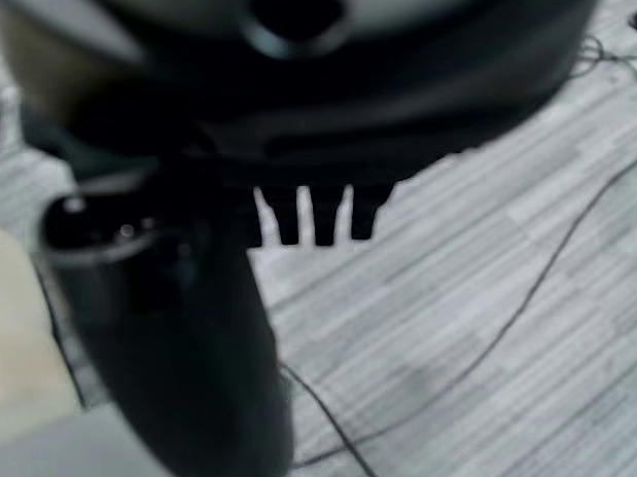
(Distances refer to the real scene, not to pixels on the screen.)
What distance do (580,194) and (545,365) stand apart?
1.193ft

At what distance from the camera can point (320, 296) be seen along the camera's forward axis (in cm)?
62.2

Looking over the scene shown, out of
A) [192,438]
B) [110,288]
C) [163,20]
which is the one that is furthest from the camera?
[192,438]

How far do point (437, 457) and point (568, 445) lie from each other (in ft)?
0.697

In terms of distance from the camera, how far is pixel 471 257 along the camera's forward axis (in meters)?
0.625

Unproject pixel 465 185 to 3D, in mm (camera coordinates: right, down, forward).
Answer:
(322, -115, 683)

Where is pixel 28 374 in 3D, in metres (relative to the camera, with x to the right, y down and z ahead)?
(-0.419, 0.197, 0.441)

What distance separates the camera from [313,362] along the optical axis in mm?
577

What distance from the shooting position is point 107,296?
0.072 m

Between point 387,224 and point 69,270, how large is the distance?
24.90 inches

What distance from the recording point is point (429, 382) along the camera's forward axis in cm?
54.7

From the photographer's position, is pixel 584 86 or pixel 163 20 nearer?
pixel 163 20

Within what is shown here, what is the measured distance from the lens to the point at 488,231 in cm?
64.1

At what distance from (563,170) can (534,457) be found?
56.3 cm

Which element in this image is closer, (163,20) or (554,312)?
(163,20)

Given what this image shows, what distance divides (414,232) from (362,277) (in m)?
0.146

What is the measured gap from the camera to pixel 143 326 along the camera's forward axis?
0.250 ft

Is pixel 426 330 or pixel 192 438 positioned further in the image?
pixel 426 330

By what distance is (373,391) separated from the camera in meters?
0.550

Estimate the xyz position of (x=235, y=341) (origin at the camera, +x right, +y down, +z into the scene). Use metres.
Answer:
(-0.024, 0.030, 0.090)

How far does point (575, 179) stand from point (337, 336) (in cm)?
60.4

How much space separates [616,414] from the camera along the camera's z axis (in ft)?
1.638

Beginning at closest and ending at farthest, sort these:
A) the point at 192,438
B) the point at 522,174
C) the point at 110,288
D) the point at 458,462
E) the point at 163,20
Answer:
the point at 163,20 → the point at 110,288 → the point at 192,438 → the point at 458,462 → the point at 522,174
